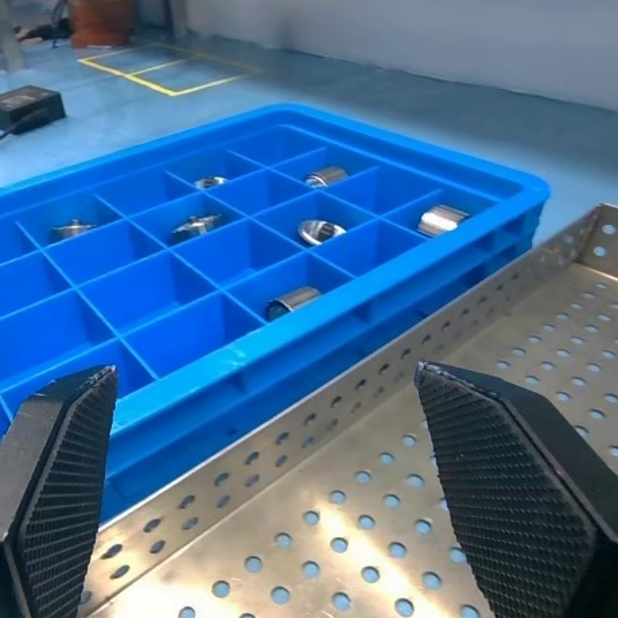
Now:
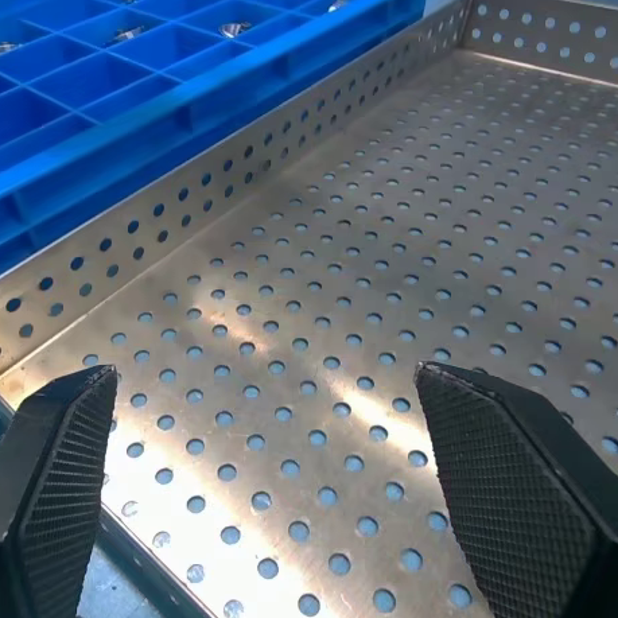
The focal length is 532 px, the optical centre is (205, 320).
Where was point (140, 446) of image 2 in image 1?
out of view
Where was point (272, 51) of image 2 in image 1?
[351, 299]
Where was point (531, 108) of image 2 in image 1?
out of view
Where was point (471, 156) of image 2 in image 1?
[595, 434]
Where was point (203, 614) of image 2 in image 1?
out of view
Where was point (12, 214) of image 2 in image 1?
hidden
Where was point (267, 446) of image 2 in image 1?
out of view
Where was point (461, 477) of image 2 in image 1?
on the gripper
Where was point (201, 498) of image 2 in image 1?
out of view
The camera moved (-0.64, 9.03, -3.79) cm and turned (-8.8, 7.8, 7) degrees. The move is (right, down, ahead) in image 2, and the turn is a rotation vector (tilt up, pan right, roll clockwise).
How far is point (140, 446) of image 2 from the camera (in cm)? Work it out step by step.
Same point in image 1: out of view, so can't triangulate
Estimated depth ~ 19.9 cm
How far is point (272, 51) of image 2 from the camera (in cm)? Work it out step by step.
Same point in image 1: (351, 299)
Lens distortion: small
With the camera's turn undone = (351, 299) rotated by (8.8, -7.8, -7) degrees = (269, 205)
Disparity in y = 205 - 51 = 154 px
Pixels from centre = 205 - 320 = -115 px
Depth = (focal length * move down - pixels from centre * move ahead) / disparity = (532 * 9.03 - (-115) * (-3.79)) / 154 = (4803.96 - 435.85) / 154 = 4368.11 / 154 = 28.4 cm
